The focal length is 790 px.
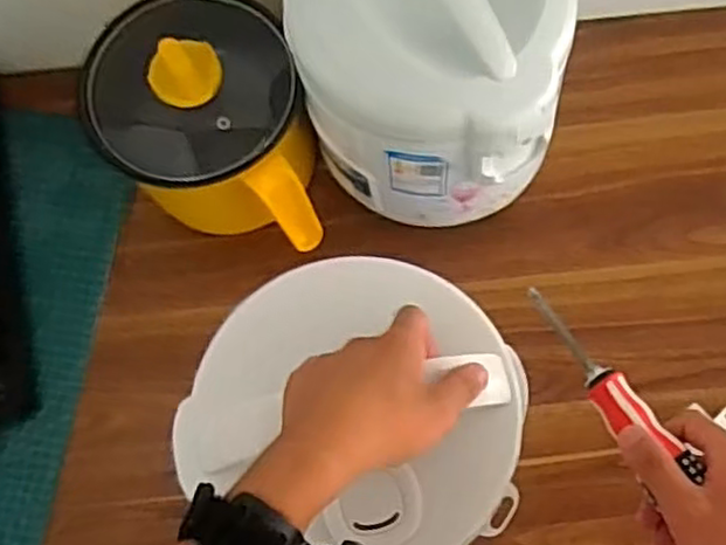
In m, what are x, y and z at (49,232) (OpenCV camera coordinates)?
(-0.290, -0.032, 0.789)

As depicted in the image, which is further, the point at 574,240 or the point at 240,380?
the point at 574,240

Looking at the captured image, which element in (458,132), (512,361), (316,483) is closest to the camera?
(316,483)

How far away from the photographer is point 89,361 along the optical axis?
2.407 ft

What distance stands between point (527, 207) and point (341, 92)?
9.50 inches

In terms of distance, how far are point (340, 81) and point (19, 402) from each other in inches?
15.99

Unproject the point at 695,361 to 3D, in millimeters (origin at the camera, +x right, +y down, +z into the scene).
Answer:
(295, 79, 664)

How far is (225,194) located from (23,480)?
30.6 centimetres

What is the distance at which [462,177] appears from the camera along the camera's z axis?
0.609 metres

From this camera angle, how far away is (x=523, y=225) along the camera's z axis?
0.721 meters

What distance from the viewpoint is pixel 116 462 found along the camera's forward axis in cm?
70.7

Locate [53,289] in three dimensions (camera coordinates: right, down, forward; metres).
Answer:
(-0.280, 0.020, 0.761)

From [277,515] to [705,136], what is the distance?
0.591 metres

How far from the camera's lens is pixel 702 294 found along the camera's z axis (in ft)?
2.240

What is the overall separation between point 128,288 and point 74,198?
0.390 ft

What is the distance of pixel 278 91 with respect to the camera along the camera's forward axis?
0.703 meters

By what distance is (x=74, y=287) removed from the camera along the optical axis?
765 millimetres

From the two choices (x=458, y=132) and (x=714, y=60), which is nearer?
(x=458, y=132)

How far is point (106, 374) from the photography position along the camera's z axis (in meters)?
0.726

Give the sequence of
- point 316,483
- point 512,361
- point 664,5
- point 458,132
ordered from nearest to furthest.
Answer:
point 316,483, point 512,361, point 458,132, point 664,5

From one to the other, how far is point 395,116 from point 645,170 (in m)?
0.298

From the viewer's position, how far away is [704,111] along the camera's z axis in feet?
2.462

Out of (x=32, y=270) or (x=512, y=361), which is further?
(x=32, y=270)
